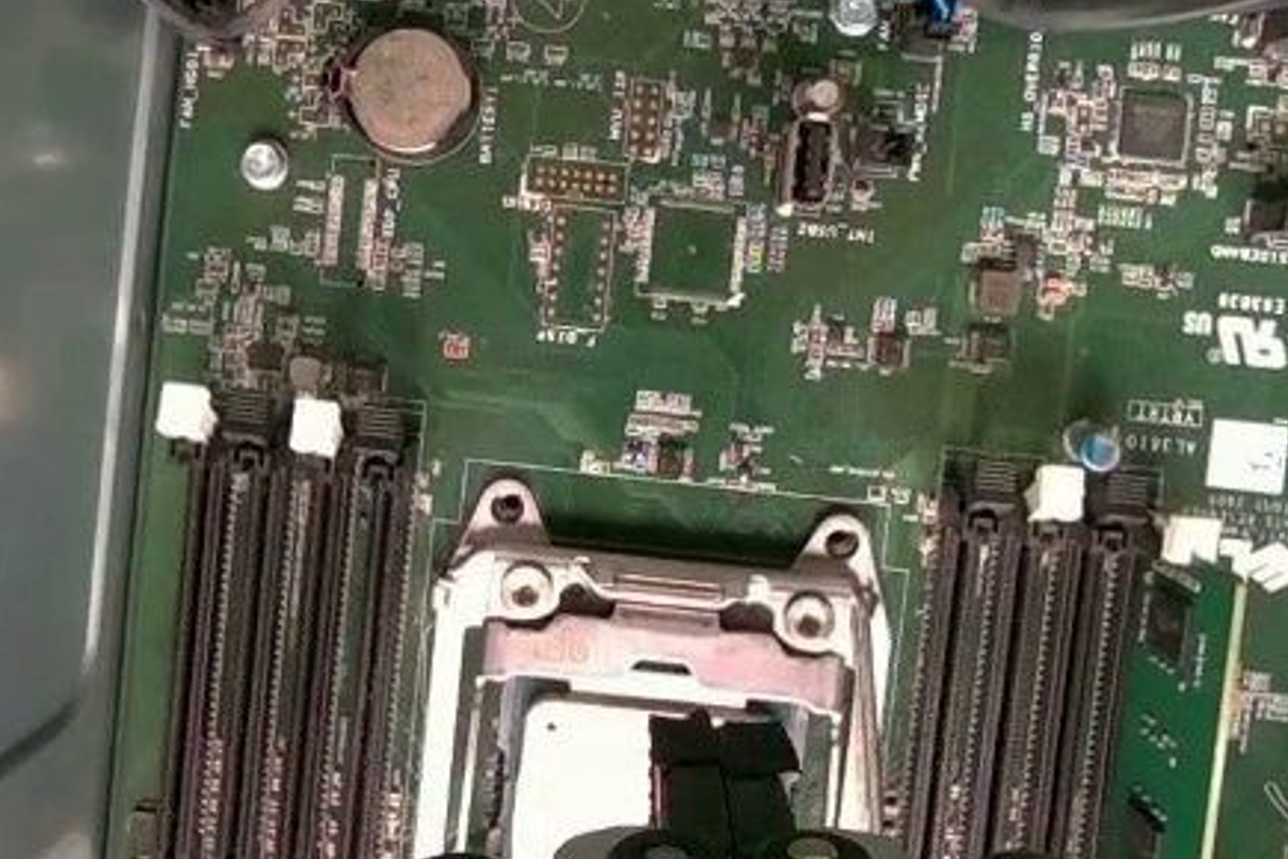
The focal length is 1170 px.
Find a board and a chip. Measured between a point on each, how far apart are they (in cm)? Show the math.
Board: at (599, 303), depth ≈ 19.5 cm
Chip: at (1153, 119), depth ≈ 19.4 cm
Difference across the image ≈ 9.7 cm
Depth difference = 19.5 - 19.4 = 0.1 cm
Total distance = sqrt(difference across the image^2 + depth difference^2) = sqrt(9.7^2 + 0.1^2) = 9.7 cm
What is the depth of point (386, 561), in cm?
19.4
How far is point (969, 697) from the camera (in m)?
0.194
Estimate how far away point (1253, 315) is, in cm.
19.5
